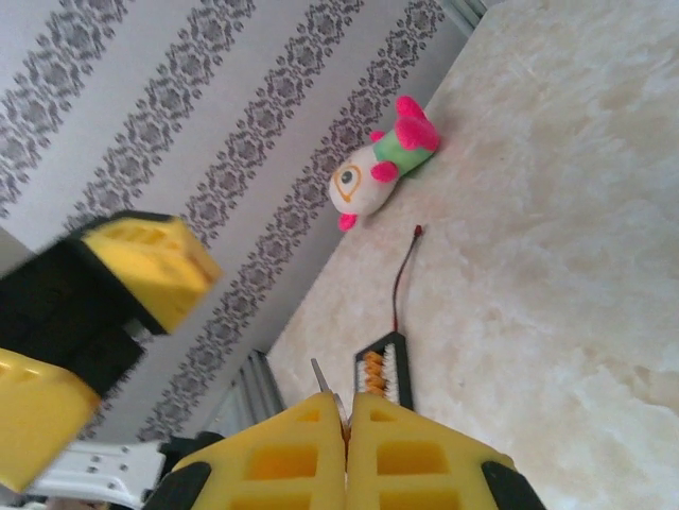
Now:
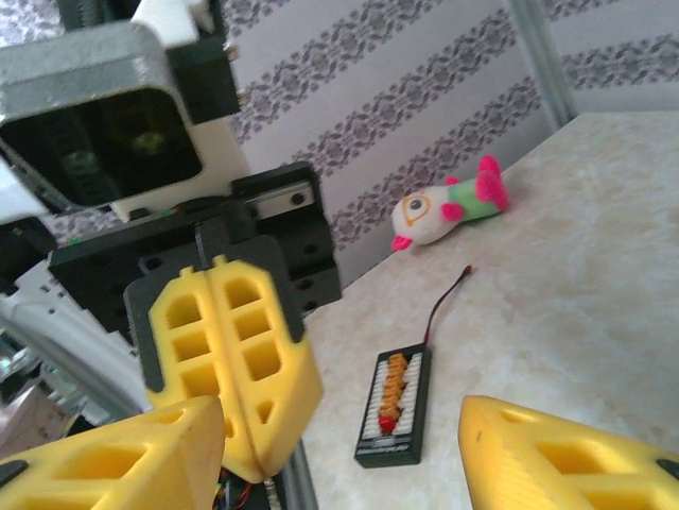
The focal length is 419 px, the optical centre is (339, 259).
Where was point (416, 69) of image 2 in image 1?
[297, 30]
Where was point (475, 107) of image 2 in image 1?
[377, 45]
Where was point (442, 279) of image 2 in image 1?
[398, 248]
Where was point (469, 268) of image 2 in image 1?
[419, 228]
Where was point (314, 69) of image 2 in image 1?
[188, 75]
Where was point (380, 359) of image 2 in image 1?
[357, 360]
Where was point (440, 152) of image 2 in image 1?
[358, 107]
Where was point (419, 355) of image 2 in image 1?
[391, 346]
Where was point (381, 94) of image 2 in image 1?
[270, 71]
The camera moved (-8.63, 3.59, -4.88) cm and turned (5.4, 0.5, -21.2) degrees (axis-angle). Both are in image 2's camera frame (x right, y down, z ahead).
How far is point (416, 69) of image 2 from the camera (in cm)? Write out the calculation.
Same point in image 1: (297, 30)
Lens distortion: small
Corrected for the turn = (297, 30) rotated by (-5.4, -0.5, 21.2) degrees = (370, 78)
Shift in x = 370 - 416 = -46 px
Pixels from centre = 370 - 339 = 31 px
Depth = (focal length * move right - pixels from centre * move ahead) / shift = (419 * (-8.63) - 31 * (-4.88)) / (-46) = (-3615.97 - (-151.28)) / (-46) = -3464.69 / (-46) = 75.3 cm
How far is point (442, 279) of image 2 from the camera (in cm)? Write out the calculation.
Same point in image 1: (398, 248)
Lens distortion: small
Corrected for the turn = (398, 248) rotated by (-5.4, -0.5, 21.2) degrees = (387, 308)
Shift in x = 387 - 442 = -55 px
Pixels from centre = 387 - 339 = 48 px
Depth = (focal length * move right - pixels from centre * move ahead) / shift = (419 * (-8.63) - 48 * (-4.88)) / (-55) = (-3615.97 - (-234.24)) / (-55) = -3381.73 / (-55) = 61.5 cm
